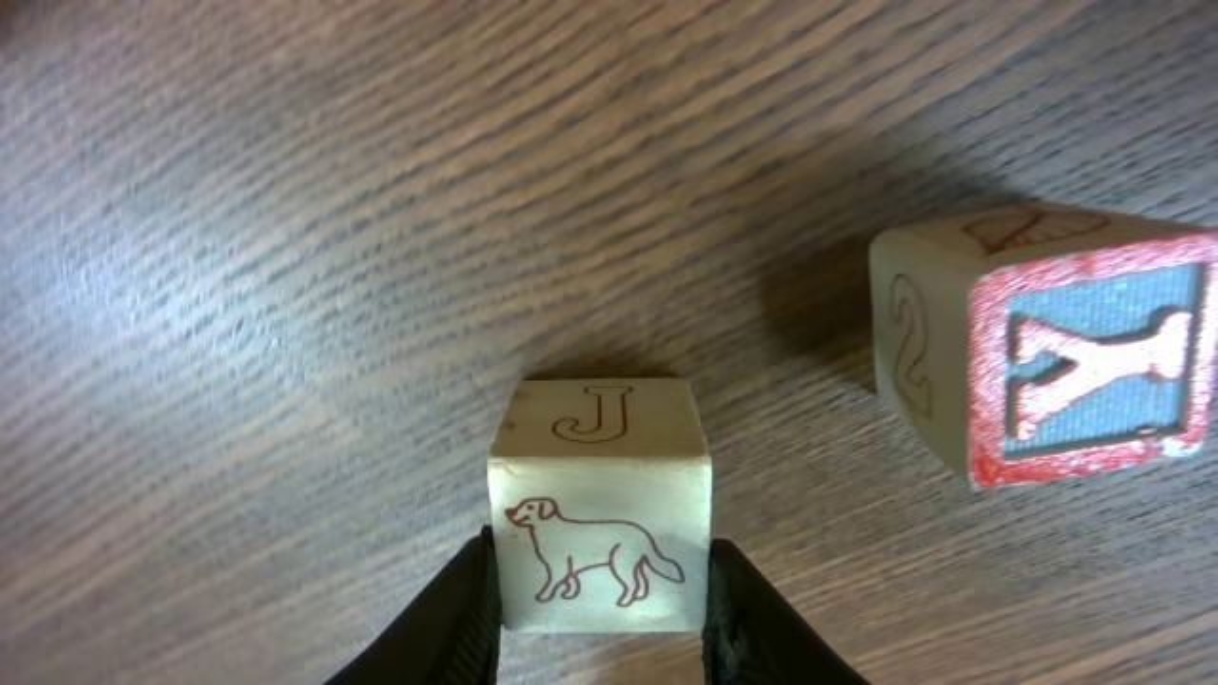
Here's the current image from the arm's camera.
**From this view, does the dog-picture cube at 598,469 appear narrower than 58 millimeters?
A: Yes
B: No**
A

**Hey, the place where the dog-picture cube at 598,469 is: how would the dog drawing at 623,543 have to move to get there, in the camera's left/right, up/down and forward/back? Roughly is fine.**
4 millimeters left; 11 millimeters up; 3 millimeters back

